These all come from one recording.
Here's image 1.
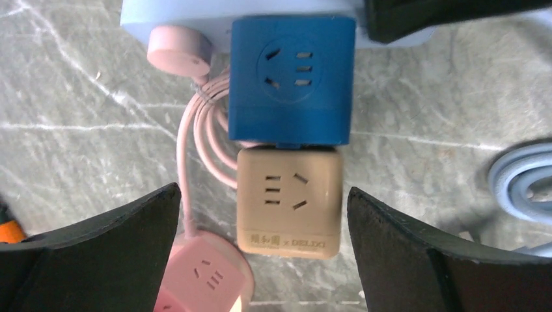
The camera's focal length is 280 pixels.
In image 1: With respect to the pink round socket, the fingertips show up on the right side of the frame.
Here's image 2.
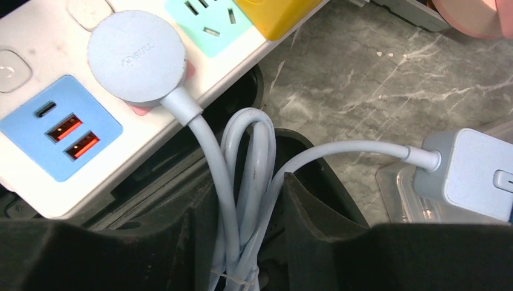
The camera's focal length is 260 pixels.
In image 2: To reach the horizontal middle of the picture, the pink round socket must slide left.
